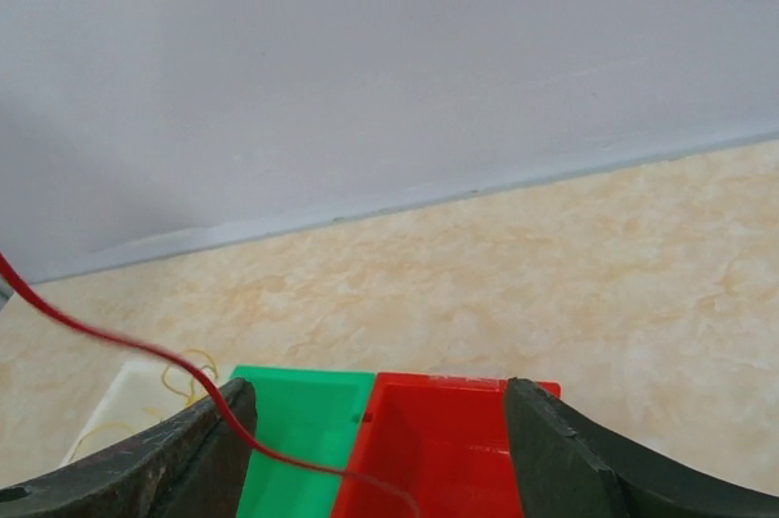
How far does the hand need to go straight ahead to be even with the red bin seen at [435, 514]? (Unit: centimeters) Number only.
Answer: 5.7
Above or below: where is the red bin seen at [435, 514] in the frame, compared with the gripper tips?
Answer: below
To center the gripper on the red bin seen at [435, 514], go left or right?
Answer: right
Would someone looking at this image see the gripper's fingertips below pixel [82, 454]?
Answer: no
